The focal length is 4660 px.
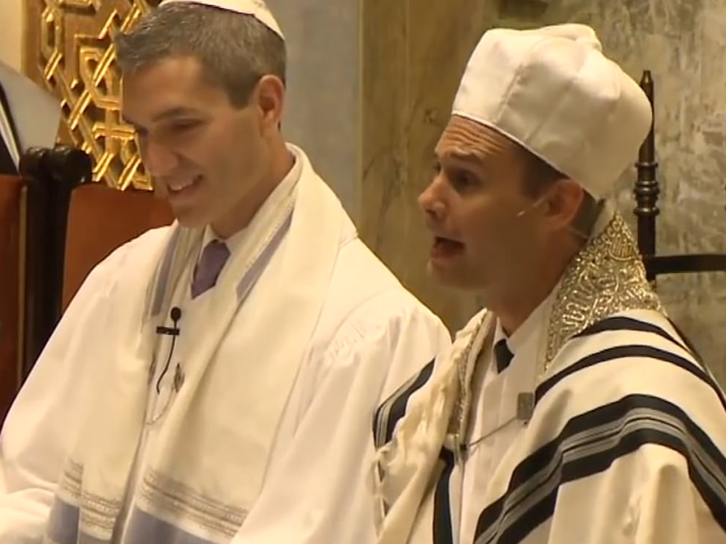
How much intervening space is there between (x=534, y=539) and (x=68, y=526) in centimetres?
218

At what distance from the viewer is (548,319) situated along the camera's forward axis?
581 centimetres

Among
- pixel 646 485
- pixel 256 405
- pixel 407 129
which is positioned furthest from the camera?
pixel 407 129

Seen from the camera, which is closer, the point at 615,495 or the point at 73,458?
the point at 615,495

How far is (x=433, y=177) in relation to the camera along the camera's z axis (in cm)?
1050

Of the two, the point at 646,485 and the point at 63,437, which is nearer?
the point at 646,485

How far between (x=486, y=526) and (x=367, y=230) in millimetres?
4812

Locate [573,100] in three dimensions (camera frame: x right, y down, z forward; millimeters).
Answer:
(261, -213, 5774)

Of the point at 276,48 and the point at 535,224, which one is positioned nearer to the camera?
the point at 535,224

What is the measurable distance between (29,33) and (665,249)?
121 inches

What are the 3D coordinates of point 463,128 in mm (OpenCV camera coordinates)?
(127, -182, 5903)

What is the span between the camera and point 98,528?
24.3 feet

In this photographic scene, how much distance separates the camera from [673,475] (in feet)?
17.6

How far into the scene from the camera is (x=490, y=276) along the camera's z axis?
584cm

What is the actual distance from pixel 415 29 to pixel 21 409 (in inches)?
103

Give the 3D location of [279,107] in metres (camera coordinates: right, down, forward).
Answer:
(-0.13, -0.26, 7.38)

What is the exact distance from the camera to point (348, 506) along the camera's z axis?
697cm

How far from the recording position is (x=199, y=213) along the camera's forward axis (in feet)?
23.8

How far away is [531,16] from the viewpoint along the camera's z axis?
35.4 feet

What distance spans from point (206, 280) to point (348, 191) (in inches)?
111

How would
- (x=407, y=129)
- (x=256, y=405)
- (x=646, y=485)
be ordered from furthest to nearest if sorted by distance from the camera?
(x=407, y=129) → (x=256, y=405) → (x=646, y=485)

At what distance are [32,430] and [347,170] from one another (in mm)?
2525

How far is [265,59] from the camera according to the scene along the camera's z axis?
7.31 m
